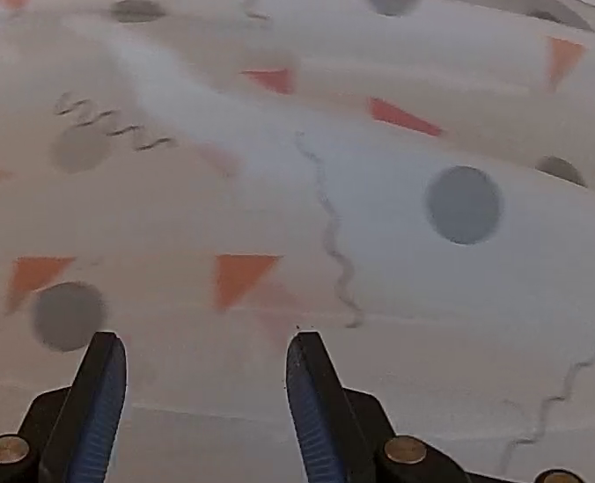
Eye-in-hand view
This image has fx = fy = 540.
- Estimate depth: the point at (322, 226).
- 22.7 cm.
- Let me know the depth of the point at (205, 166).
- 23.9 cm.
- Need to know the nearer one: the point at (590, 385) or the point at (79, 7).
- The point at (590, 385).
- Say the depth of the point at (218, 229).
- 22.3 cm.
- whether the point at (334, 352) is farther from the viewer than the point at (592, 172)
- No.
